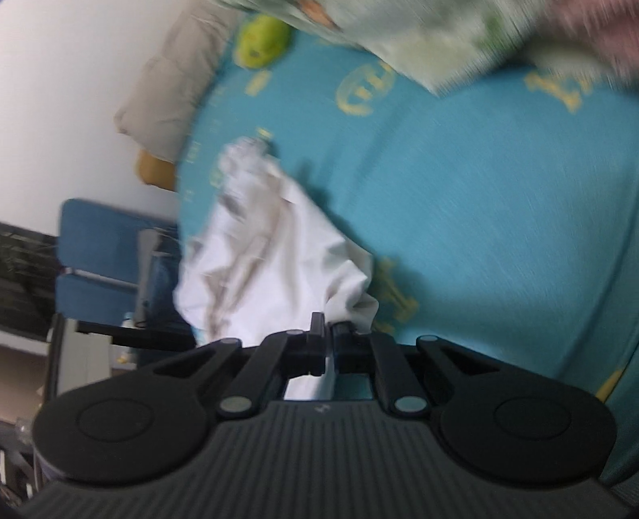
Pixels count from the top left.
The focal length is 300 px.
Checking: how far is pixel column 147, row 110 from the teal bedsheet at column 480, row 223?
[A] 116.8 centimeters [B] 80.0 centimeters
A
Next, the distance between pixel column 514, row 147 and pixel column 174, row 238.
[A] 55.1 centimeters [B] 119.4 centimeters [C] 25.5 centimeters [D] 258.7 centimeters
B
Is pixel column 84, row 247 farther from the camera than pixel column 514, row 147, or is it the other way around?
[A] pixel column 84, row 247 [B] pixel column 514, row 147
A
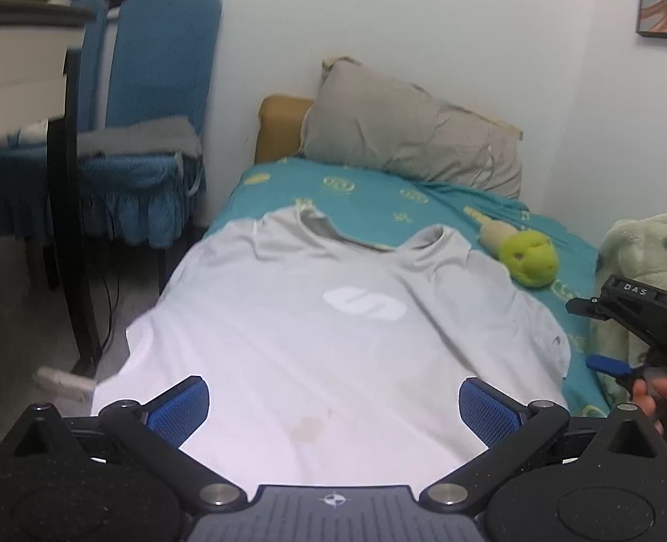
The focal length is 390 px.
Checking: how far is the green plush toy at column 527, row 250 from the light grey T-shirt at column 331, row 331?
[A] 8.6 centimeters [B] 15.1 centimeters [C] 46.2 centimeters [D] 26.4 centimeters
C
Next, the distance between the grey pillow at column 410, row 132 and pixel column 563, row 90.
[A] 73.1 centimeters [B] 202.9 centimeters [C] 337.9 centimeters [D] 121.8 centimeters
A
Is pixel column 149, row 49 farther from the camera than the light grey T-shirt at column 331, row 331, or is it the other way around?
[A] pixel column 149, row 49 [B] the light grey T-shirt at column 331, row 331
A
